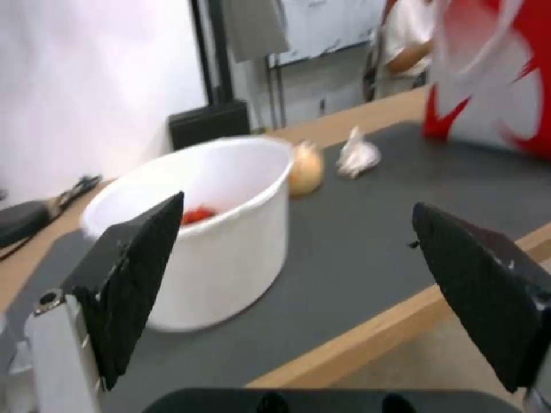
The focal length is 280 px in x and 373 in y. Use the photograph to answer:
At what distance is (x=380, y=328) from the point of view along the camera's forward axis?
237 mm

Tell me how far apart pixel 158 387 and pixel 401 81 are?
7.402 feet

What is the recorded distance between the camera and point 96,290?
7.0 centimetres

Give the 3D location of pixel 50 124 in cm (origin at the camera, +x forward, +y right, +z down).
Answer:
(67.5, -54.7, -15.2)

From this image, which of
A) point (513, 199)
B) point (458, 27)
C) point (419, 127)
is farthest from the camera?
point (419, 127)

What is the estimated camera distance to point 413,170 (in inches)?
18.29

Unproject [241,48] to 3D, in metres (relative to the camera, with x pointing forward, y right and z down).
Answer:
(1.966, -0.234, -0.843)

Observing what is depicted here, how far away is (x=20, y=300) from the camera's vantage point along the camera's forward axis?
345 mm

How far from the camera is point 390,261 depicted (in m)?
0.298

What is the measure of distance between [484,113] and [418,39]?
1836 mm

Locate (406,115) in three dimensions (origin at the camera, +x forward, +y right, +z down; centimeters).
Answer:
(74.9, 35.5, -18.6)

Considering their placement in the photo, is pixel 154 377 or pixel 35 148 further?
pixel 35 148

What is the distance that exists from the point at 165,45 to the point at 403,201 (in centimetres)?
64.1

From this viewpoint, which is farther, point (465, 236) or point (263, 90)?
point (263, 90)

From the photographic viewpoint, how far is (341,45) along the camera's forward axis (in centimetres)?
319.5

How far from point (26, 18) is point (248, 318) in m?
0.744

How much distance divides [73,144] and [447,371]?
1338 millimetres

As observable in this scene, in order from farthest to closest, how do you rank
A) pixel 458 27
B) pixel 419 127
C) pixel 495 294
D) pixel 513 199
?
pixel 419 127 → pixel 458 27 → pixel 513 199 → pixel 495 294

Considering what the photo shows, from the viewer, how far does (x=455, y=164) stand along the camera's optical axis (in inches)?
17.84

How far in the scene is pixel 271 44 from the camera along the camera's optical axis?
1.859 meters

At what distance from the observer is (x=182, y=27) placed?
0.716 meters

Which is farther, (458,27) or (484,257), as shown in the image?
(458,27)

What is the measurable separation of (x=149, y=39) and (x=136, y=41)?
31 millimetres
